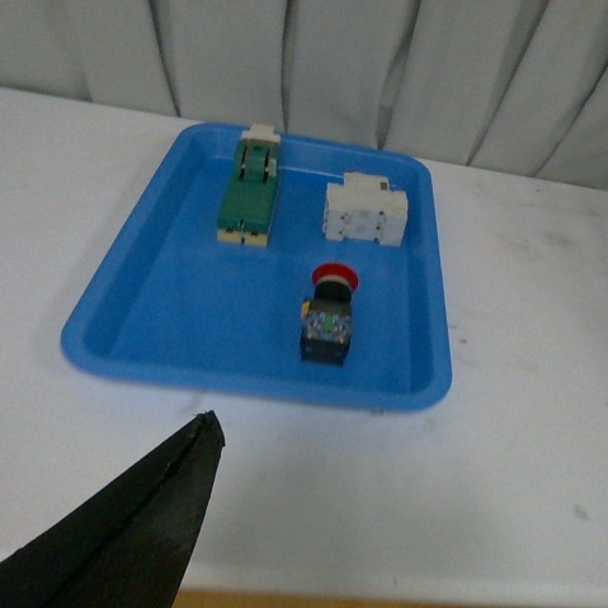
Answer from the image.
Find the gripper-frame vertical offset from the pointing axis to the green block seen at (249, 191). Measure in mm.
It's 65mm down.
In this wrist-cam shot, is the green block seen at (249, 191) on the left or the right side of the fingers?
From what I can see, left.
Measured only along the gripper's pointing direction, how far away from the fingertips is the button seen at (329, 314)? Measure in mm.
About 245mm.
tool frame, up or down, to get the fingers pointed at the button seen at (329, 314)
Move the gripper down.
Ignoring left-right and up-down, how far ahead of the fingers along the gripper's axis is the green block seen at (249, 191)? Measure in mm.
It's 375mm.
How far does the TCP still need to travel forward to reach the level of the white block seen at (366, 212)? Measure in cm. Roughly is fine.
37cm or so.
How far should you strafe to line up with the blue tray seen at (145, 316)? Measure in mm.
Approximately 180mm to the left.
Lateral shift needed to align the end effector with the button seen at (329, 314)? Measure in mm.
From here, 40mm to the left.
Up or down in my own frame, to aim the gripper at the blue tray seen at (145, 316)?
You'd move down.
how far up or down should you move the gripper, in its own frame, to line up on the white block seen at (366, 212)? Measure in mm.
Move 83mm down.
